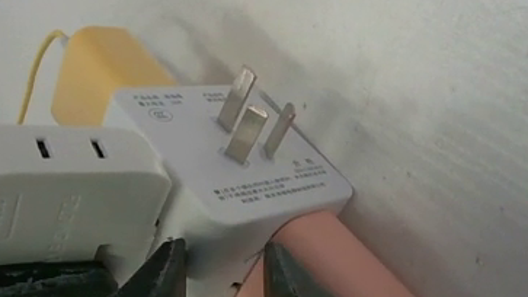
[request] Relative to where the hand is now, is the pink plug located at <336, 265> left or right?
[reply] I'm going with right.
